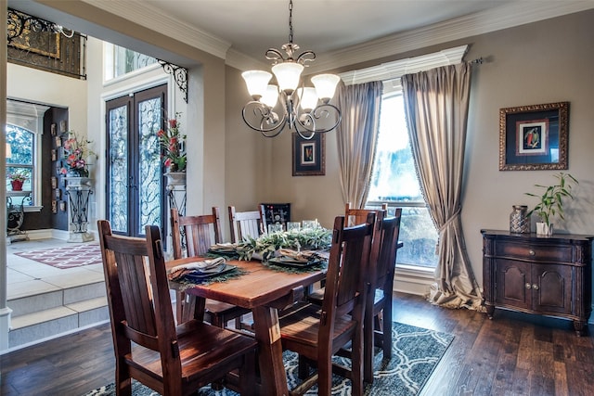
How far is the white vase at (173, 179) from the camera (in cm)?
424.2
